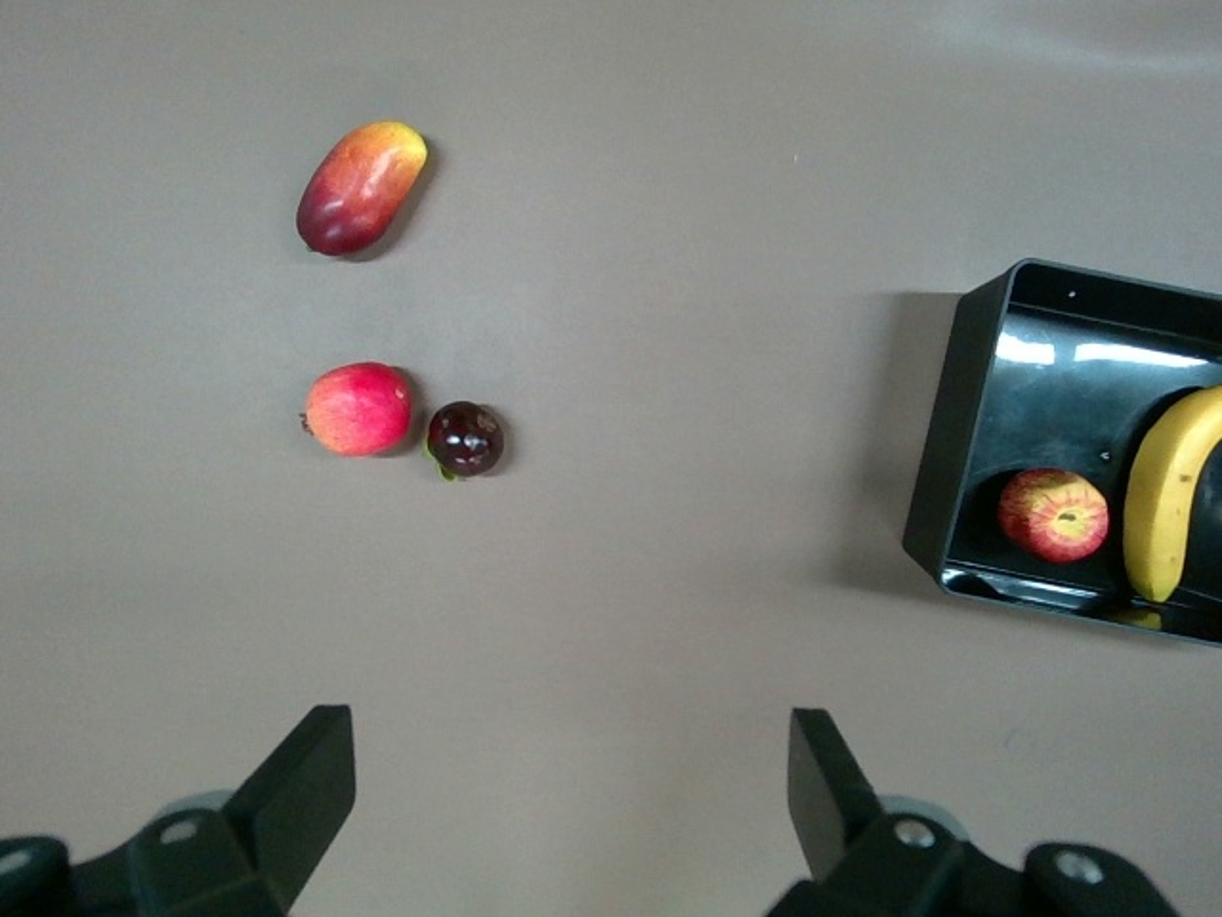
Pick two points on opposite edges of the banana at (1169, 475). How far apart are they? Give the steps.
Actual size ≈ 16.7 cm
Endpoints: (1136, 592), (1194, 392)
Size in pixels = sqrt((1194 - 1136)^2 + (592 - 392)^2) = 208 px
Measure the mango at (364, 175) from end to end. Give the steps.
Actual size ≈ 11.6 cm
Endpoints: (320, 251), (397, 122)
Size in pixels = sqrt((397 - 320)^2 + (251 - 122)^2) = 150 px
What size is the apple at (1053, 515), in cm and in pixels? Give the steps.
Actual size ≈ 7.0 cm
Endpoints: (1040, 556), (1068, 471)
Size in pixels = sqrt((1068 - 1040)^2 + (556 - 471)^2) = 89 px
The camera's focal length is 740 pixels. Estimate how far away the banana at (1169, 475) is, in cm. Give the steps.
Distance = focal length * actual size / size in pixels = 740 * 16.7 / 208 = 59.4 cm
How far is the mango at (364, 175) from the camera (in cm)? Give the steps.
Distance = focal length * actual size / size in pixels = 740 * 11.6 / 150 = 57.2 cm
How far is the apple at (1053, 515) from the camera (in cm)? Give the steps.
Distance = focal length * actual size / size in pixels = 740 * 7.0 / 89 = 58.2 cm
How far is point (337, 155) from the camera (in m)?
0.558
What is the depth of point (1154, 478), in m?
0.585
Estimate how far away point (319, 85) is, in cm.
60.2
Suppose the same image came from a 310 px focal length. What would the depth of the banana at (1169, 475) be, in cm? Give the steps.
Distance = focal length * actual size / size in pixels = 310 * 16.7 / 208 = 24.9 cm
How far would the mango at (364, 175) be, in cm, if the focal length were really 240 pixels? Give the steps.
Distance = focal length * actual size / size in pixels = 240 * 11.6 / 150 = 18.6 cm
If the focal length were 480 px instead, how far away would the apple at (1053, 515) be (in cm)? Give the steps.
Distance = focal length * actual size / size in pixels = 480 * 7.0 / 89 = 37.8 cm
